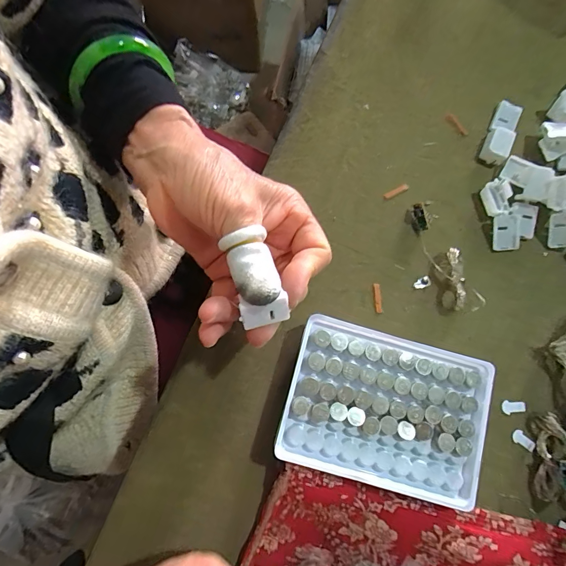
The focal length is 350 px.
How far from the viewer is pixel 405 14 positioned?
31.7cm

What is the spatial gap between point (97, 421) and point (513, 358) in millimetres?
349

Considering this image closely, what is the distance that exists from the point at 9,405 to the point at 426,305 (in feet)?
0.922

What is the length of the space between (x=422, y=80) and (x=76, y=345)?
1.122 feet

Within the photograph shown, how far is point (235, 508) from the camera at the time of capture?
23.9cm

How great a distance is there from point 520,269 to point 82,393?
354mm

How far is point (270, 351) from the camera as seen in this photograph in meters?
0.255

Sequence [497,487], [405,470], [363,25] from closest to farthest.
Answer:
1. [405,470]
2. [497,487]
3. [363,25]

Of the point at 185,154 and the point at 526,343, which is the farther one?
the point at 526,343

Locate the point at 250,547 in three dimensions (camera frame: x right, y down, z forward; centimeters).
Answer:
(-2.1, 17.3, 22.9)

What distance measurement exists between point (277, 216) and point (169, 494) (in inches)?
7.89

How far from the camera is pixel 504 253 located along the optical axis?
10.92 inches

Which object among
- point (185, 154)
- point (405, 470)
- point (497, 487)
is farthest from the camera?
point (497, 487)

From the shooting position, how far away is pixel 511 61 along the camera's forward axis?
12.31 inches

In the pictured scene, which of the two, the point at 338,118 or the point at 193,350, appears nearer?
the point at 193,350

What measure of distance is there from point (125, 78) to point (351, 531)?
0.326 metres

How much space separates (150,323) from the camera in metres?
0.291

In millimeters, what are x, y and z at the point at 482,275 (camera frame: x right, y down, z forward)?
(156, -6, 274)

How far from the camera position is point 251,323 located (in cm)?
19.3

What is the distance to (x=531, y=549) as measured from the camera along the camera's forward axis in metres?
0.236

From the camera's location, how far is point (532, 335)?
270 mm

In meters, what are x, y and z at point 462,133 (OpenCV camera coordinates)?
(0.150, -0.125, 0.292)

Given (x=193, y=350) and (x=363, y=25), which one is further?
(x=363, y=25)
